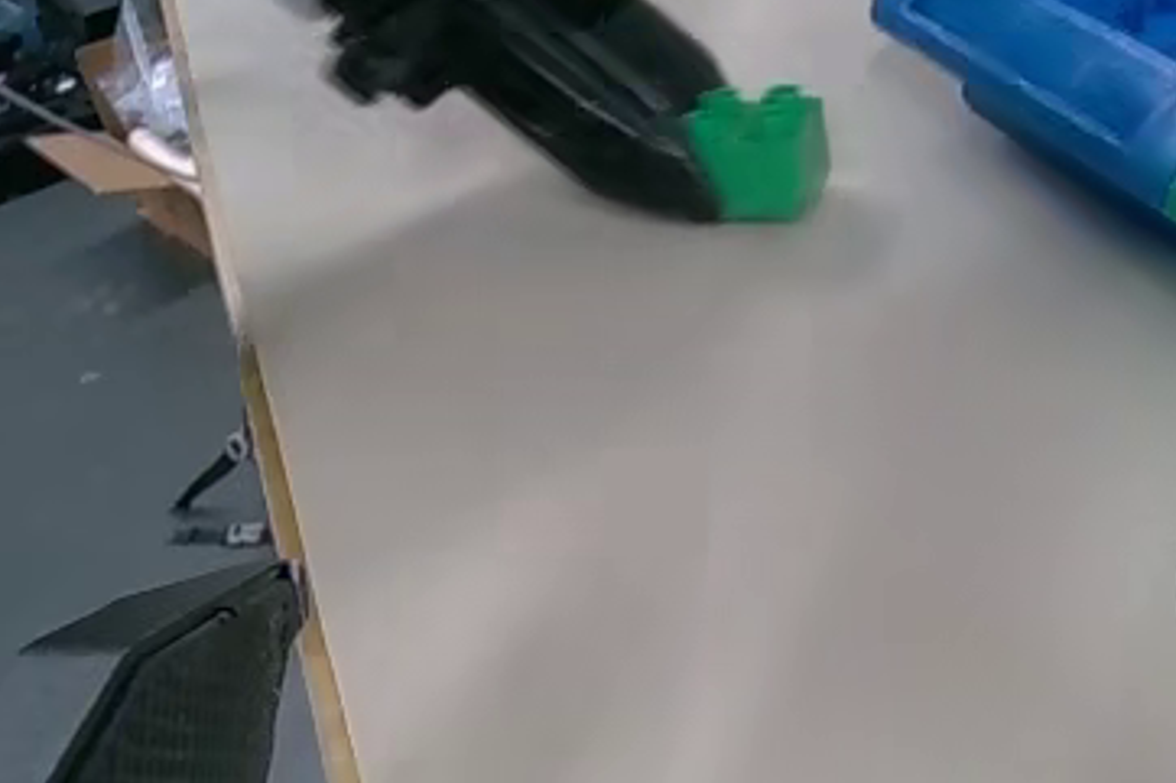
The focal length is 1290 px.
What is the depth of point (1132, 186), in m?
0.27
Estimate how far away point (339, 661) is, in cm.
21.4
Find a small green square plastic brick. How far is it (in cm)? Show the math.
Pixel: (761, 151)
Endpoints: (696, 152), (826, 152)
Apparent size = 826 - 696 = 130 px
Physical size ≈ 3.2 cm
Depth = focal length · physical size / apparent size = 1290 · 3.2 / 130 = 31.8 cm
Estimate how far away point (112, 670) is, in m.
0.07
